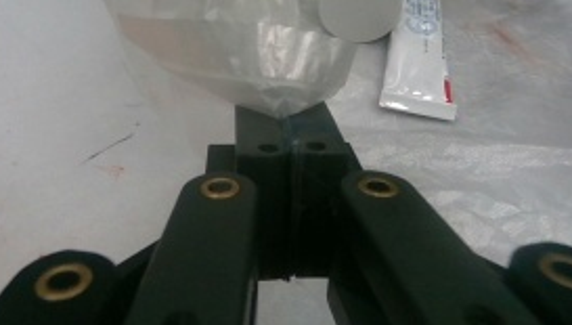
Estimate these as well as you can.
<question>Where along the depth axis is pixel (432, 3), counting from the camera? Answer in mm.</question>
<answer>244 mm</answer>
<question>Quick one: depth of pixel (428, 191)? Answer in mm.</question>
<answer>187 mm</answer>
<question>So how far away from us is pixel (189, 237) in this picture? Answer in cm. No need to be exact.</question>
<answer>7 cm</answer>
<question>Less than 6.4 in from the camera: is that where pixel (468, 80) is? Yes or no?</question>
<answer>no</answer>
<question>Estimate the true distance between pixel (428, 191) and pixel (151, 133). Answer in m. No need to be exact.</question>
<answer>0.12 m</answer>
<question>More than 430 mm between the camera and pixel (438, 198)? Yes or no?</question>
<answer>no</answer>
